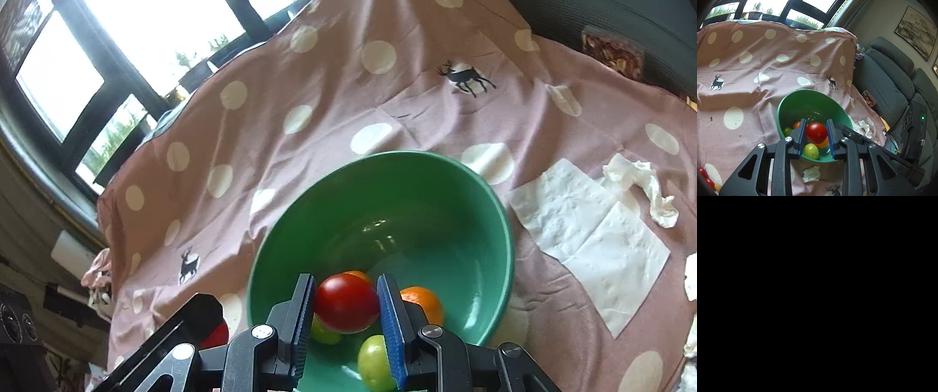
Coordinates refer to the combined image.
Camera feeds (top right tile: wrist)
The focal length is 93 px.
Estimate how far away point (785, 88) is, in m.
0.33
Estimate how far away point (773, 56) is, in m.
0.39
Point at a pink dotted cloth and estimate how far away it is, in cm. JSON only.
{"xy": [757, 68], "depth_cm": 32.2}
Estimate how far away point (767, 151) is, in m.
0.06
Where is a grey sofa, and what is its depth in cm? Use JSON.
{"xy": [885, 84], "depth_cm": 59.5}
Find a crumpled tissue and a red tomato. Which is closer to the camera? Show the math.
Crumpled tissue: at (811, 173), depth ~ 16.0 cm
Red tomato: at (816, 132), depth ~ 10.4 cm
Depths: 10.4 < 16.0
Closer to the camera: red tomato
